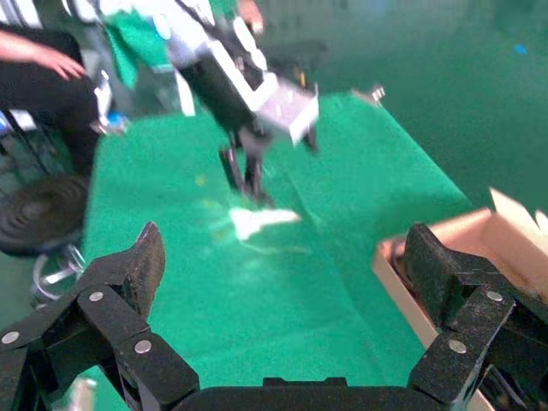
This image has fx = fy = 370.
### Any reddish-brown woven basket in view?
No.

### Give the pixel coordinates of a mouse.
Not in frame.

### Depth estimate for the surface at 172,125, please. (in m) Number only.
0.743

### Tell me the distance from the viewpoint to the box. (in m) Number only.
0.512

